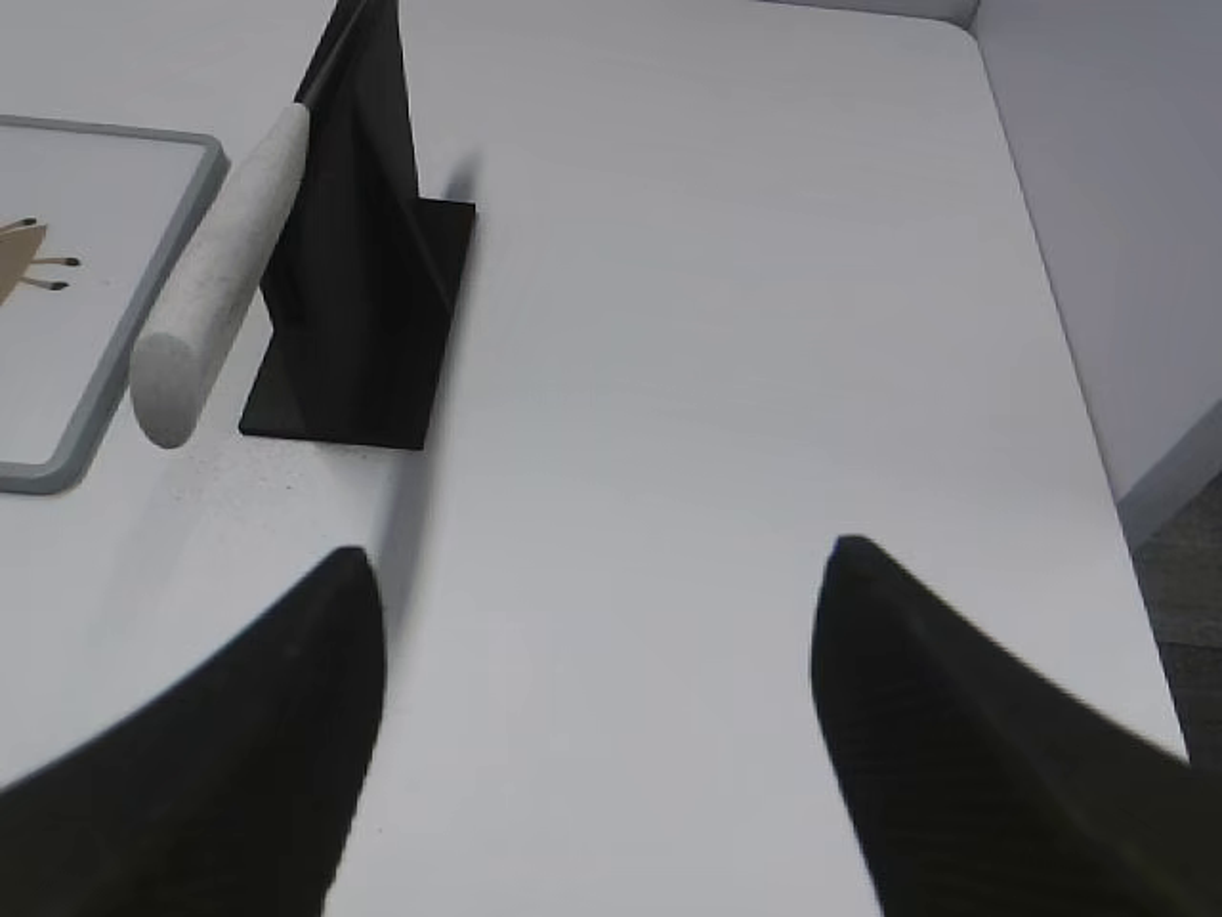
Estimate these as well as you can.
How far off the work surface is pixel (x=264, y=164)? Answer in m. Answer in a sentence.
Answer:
It's 0.137 meters up.
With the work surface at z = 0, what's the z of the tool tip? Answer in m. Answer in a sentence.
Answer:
The tips are 0.222 meters up.
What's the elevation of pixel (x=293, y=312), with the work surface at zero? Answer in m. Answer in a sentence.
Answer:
It's 0.081 meters up.
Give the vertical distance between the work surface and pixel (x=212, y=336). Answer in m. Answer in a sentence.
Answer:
Its height is 0.140 meters.
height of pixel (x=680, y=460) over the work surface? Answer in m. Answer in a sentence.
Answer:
It's 0.000 meters up.
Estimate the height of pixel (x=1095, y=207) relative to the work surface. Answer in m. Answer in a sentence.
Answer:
Its height is 0.044 meters.
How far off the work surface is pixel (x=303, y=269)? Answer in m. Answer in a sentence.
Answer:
Its height is 0.100 meters.
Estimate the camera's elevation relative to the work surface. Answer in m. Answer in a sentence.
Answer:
It's 0.335 meters up.
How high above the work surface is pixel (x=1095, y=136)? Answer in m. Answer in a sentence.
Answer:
Its height is 0.060 meters.
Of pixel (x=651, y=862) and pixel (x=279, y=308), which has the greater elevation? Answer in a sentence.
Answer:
It's pixel (x=279, y=308).
